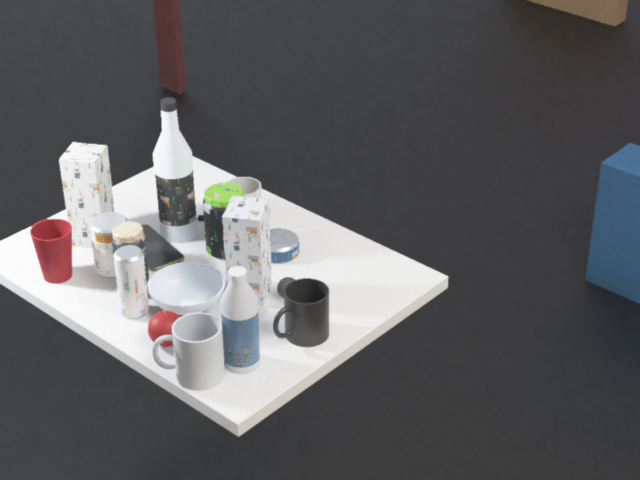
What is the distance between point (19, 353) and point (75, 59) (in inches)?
75.95

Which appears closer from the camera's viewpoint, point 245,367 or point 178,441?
point 245,367

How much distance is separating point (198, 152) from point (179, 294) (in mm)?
1992

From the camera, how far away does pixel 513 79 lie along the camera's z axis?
15.439 ft

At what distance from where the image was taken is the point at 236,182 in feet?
8.119

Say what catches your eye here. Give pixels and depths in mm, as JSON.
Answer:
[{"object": "bottle", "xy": [240, 324], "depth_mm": 2029}]

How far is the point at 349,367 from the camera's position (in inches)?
126.66

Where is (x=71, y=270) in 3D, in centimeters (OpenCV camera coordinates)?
(-48.1, 5.9, 233.2)

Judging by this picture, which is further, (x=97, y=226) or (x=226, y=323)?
(x=97, y=226)

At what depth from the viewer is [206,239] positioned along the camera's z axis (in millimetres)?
2384

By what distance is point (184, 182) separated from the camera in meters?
2.372

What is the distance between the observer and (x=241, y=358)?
6.786 ft

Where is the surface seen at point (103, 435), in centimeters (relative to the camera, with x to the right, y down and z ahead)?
(-53.9, 48.7, 299.9)

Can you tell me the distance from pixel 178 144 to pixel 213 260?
240mm

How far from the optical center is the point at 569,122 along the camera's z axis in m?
4.397

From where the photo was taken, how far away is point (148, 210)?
2.548 meters

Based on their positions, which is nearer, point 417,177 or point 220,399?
point 220,399

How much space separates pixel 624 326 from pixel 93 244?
1.677 meters
